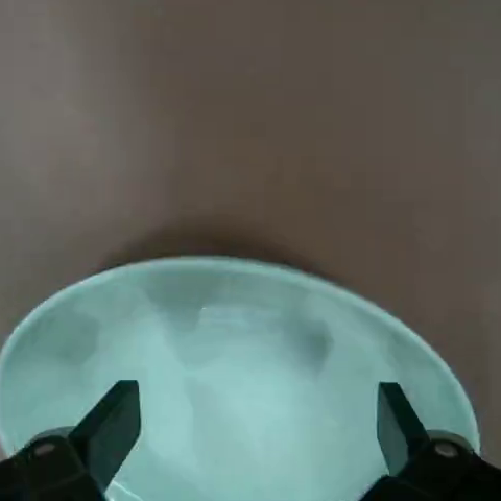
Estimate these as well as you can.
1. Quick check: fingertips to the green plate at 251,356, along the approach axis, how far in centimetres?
1.7
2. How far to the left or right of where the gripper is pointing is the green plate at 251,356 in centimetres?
left: 0.5
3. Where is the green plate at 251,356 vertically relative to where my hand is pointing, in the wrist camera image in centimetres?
up: 0.6
